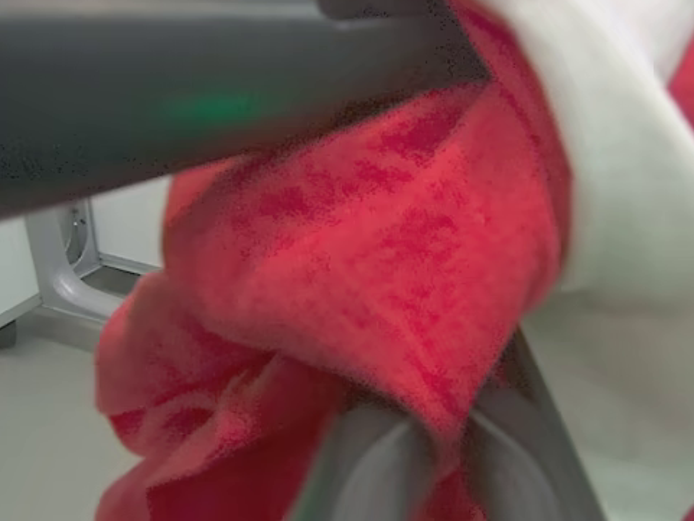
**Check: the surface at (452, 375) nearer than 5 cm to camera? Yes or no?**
No

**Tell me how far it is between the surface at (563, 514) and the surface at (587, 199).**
About 3.9 cm, straight-line.

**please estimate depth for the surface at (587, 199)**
Approximately 8.6 cm.

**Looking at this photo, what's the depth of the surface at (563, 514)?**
The camera is 6.7 cm from the surface at (563, 514).

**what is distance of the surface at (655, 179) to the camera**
The depth is 8.2 cm.

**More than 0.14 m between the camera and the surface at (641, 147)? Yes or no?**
No

